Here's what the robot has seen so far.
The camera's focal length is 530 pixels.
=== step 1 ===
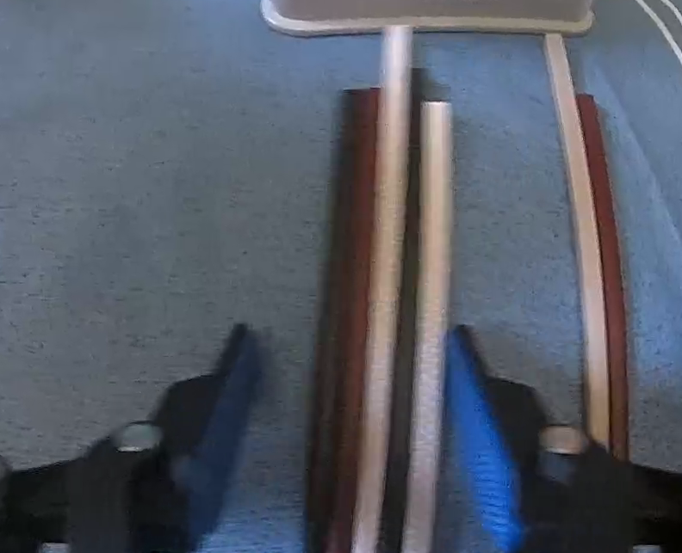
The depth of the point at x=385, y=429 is 12.3 cm.
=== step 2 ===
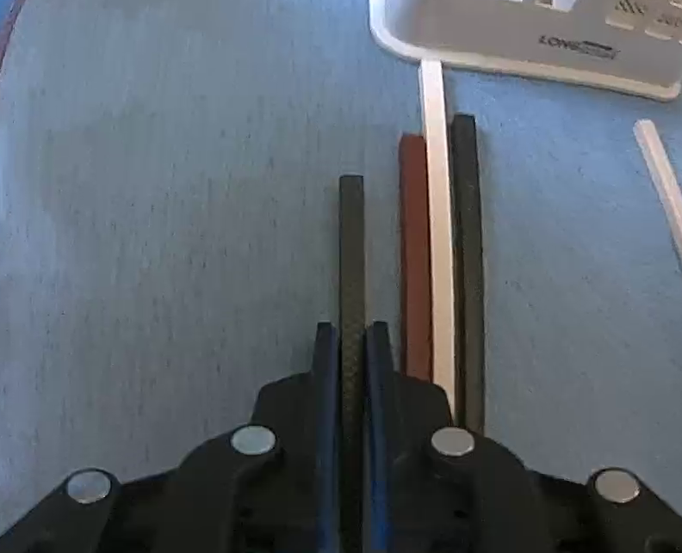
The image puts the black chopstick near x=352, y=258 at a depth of 14.1 cm.
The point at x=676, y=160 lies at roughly 16.8 cm from the camera.
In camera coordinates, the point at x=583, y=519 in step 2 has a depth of 6.9 cm.
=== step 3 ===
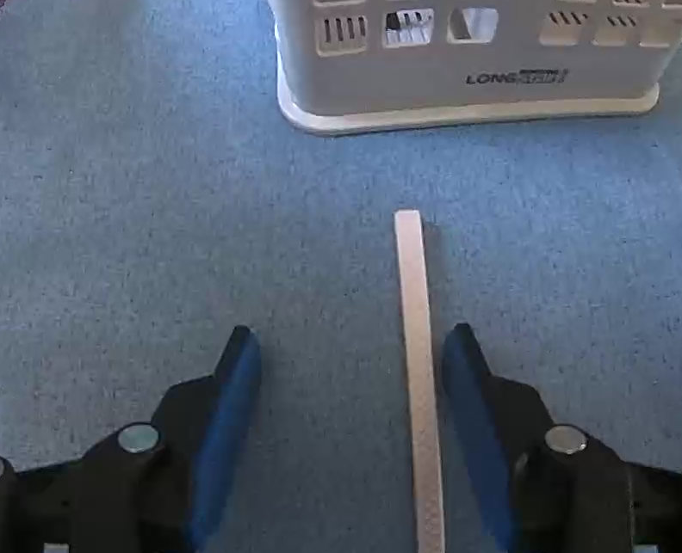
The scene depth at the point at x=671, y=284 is 13.2 cm.
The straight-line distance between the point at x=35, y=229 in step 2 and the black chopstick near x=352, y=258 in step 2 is 8.7 cm.
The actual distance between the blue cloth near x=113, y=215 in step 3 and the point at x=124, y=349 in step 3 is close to 4.1 cm.
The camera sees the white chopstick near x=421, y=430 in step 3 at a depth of 12.1 cm.
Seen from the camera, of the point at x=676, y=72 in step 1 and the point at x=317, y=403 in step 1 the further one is the point at x=676, y=72 in step 1.
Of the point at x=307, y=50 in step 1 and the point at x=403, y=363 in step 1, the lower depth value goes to the point at x=403, y=363 in step 1.
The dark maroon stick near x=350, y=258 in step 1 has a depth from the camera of 14.1 cm.
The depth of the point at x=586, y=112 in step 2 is 17.1 cm.
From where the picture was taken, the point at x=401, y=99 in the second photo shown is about 16.3 cm away.
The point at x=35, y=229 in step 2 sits 12.5 cm from the camera.
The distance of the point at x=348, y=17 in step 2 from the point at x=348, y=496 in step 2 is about 15.3 cm.
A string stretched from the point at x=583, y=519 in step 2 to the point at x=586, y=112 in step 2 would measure 15.0 cm.
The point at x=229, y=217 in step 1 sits 14.6 cm from the camera.
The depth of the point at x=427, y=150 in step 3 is 15.4 cm.
